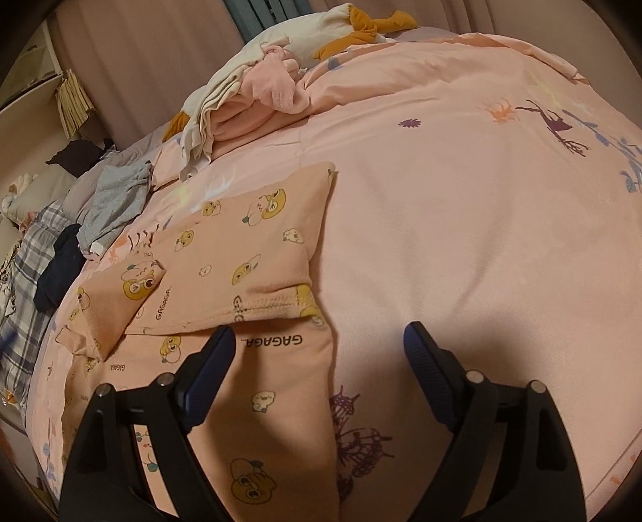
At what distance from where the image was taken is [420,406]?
0.08 metres

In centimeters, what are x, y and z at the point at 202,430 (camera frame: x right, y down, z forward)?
(-6.1, 8.5, 9.2)

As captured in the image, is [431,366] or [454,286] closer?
[431,366]

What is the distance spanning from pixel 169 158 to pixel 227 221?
0.39 metres

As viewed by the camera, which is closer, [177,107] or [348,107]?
[348,107]

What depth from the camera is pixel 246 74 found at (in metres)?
0.28

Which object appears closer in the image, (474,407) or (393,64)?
(474,407)

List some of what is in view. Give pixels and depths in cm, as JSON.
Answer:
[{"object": "pink bed cover", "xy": [461, 209], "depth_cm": 13.1}, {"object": "grey garment", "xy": [116, 200], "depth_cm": 41.7}]

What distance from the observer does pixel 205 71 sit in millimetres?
857

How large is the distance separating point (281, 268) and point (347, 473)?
0.11 m

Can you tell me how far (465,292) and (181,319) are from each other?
174 mm

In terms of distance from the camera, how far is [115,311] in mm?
168

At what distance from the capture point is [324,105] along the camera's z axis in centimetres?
34.2

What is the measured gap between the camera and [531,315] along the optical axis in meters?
0.08

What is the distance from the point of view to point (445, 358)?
74 mm

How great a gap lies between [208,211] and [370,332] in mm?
226

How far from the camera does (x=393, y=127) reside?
227 millimetres

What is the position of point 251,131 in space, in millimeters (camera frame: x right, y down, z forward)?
(-122, -226, 371)
